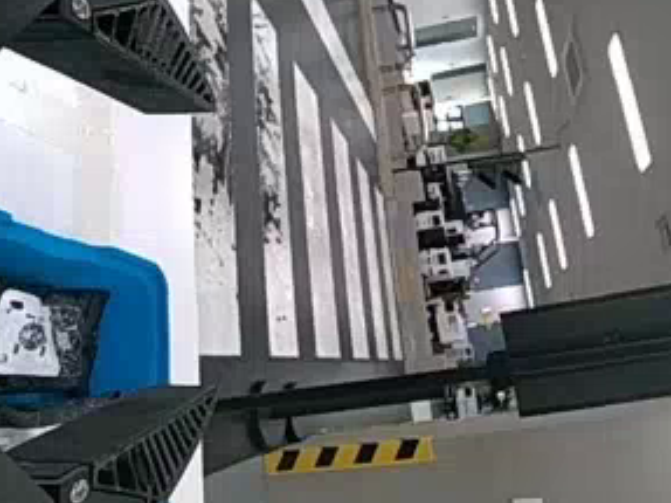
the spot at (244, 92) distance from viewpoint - 3.0 m
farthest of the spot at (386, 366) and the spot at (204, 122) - the spot at (386, 366)
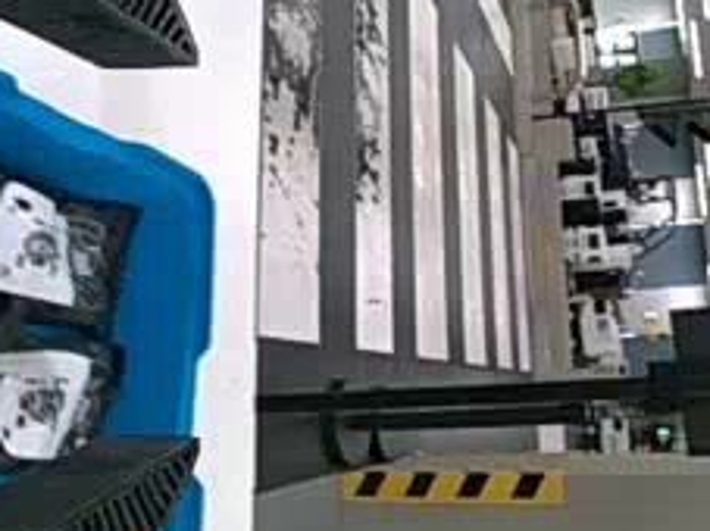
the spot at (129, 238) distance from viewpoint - 0.5 m
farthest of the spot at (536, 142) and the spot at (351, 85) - the spot at (536, 142)
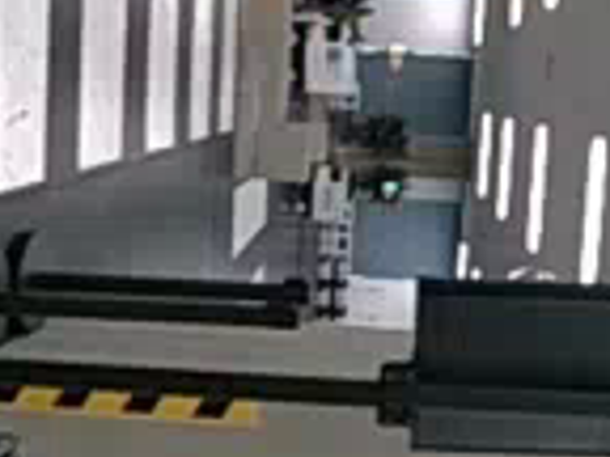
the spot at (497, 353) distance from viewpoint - 1.7 m
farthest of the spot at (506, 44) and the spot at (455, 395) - the spot at (506, 44)
